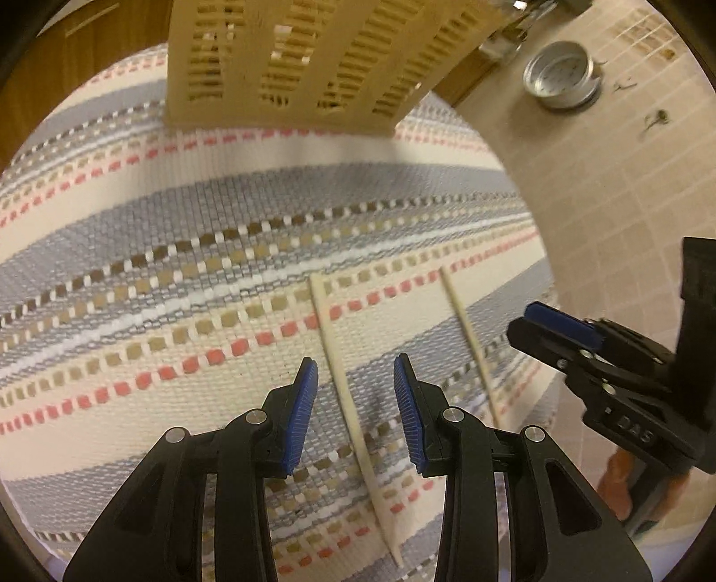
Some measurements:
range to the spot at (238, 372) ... 0.111 m
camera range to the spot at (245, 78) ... 0.106 m
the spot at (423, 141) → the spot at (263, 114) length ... 0.153 m
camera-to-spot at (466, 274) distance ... 0.199 m
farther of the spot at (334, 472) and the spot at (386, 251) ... The spot at (386, 251)
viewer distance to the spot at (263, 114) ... 0.138 m
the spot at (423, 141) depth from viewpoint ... 0.225 m
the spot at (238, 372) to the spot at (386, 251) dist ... 0.109 m
